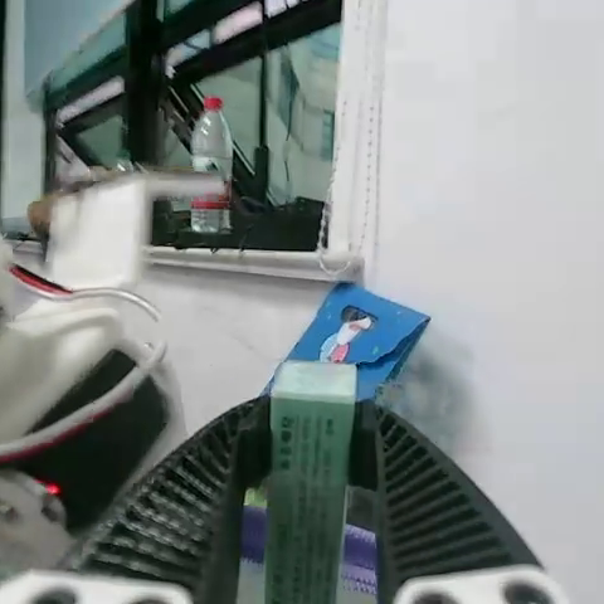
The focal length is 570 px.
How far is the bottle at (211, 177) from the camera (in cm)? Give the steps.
Actual size: about 24.0 cm
Endpoints: (210, 233), (213, 97)
Size in the image = sqrt((213 - 210)^2 + (233 - 97)^2) = 136 px
Depth = focal length * actual size / size in the image = 570 * 24.0 / 136 = 100.6 cm
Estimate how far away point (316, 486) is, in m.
0.13
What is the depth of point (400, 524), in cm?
8.9
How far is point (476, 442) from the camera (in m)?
0.53
